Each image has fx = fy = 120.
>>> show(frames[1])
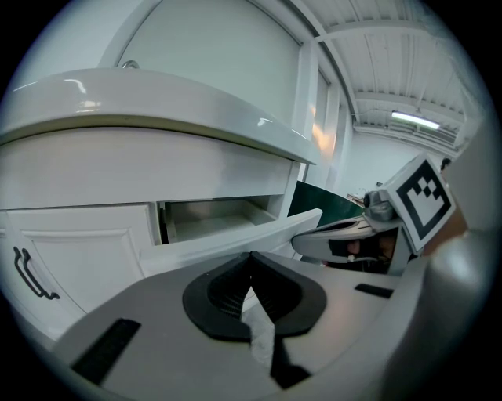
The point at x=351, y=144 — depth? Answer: 266.3 cm.
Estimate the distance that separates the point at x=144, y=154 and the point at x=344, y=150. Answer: 320.2 cm.
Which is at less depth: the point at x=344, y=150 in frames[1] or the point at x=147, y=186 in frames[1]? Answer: The point at x=147, y=186 in frames[1].
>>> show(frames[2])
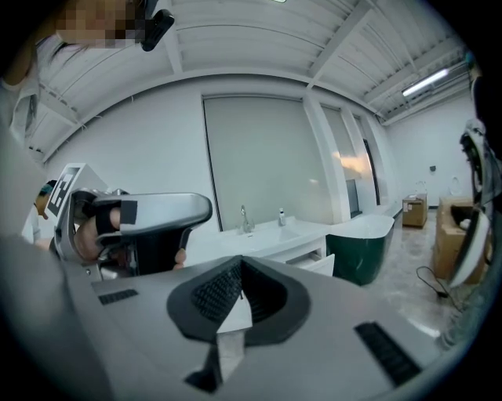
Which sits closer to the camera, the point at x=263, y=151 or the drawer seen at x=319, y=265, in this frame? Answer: The drawer seen at x=319, y=265.
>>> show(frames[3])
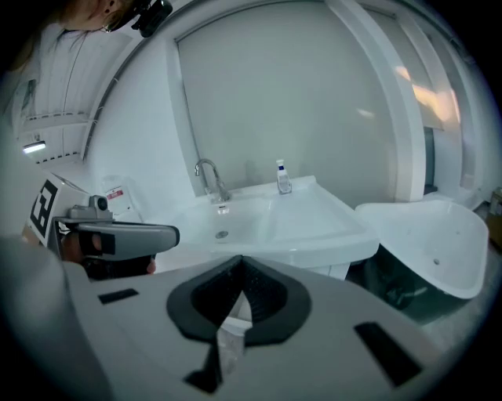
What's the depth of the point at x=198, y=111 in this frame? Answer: 73.5 cm.
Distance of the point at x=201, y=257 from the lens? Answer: 24.2 cm.
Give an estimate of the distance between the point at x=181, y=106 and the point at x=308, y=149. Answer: 95.6 cm.
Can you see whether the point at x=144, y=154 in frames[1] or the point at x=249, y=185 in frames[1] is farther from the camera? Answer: The point at x=249, y=185 in frames[1].
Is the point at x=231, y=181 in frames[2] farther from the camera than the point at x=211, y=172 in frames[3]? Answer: Yes.
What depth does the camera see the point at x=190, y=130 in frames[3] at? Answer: 77.8 cm.
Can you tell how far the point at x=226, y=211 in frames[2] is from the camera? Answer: 118.1 cm.
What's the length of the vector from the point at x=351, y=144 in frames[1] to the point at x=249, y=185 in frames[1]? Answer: 416.7 cm.
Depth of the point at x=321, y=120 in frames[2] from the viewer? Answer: 135.9 cm.
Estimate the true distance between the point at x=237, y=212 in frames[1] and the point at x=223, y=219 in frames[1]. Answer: 5.7 cm.
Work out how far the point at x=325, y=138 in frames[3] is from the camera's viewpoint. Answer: 61.3 cm.
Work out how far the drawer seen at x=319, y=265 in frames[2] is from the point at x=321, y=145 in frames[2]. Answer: 159.1 cm.
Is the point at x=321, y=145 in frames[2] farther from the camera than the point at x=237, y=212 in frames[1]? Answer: Yes.
